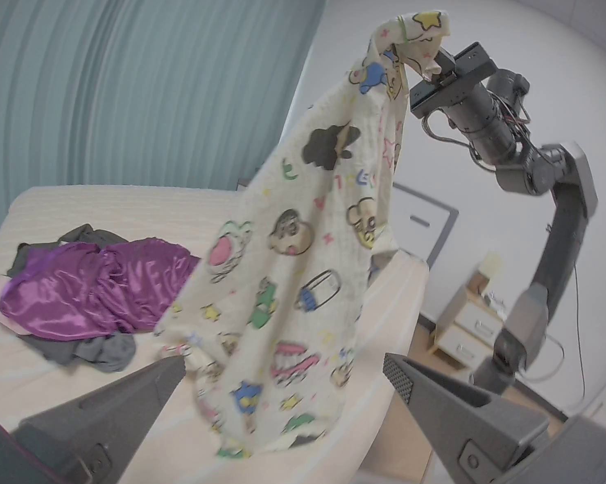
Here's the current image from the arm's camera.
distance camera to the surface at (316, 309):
0.156 m
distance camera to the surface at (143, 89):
0.951 m
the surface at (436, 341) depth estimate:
1.207 m
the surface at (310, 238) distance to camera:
0.160 m
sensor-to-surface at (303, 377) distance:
0.165 m
